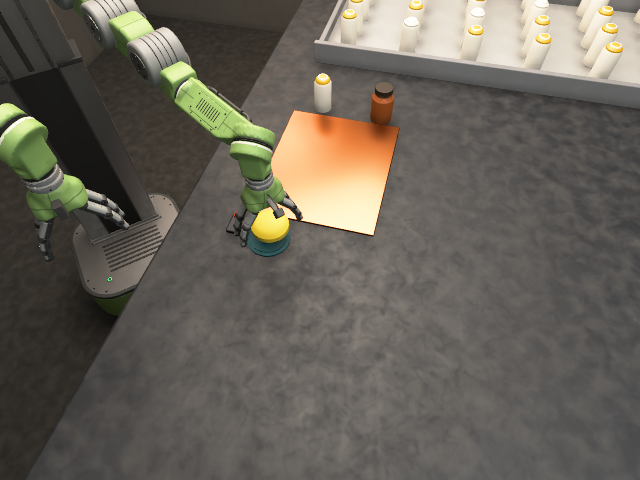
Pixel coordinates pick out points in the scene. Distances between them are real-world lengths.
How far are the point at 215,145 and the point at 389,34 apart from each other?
1.214 m

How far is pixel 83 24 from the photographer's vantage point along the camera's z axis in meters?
2.898

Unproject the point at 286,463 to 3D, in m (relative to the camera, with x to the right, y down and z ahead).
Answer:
(-0.066, 0.437, 0.861)

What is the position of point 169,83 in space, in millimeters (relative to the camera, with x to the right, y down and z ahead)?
(-306, -318, 895)

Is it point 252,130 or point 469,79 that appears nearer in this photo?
point 252,130

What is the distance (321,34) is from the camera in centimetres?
177.0

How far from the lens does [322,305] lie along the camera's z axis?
1.062 m

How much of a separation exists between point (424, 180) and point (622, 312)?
59.4 centimetres

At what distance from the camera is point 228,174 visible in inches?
51.96

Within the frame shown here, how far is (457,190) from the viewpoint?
127.4 cm

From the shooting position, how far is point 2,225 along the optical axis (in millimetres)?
2207

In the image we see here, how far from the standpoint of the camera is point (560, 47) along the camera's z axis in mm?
1673

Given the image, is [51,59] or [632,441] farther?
[51,59]

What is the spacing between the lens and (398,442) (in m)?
0.882

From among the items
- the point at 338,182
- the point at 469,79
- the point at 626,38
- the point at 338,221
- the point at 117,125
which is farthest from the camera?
the point at 117,125

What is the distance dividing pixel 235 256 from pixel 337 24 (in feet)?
3.785

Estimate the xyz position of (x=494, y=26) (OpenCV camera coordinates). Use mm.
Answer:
(699, -855, 1765)

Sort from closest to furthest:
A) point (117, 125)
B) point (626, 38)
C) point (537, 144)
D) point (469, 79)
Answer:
1. point (537, 144)
2. point (469, 79)
3. point (626, 38)
4. point (117, 125)

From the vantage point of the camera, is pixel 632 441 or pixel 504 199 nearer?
pixel 632 441

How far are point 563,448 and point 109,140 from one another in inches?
62.11

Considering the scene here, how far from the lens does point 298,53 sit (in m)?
1.692

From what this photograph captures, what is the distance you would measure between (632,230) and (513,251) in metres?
0.342

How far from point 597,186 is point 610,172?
81mm
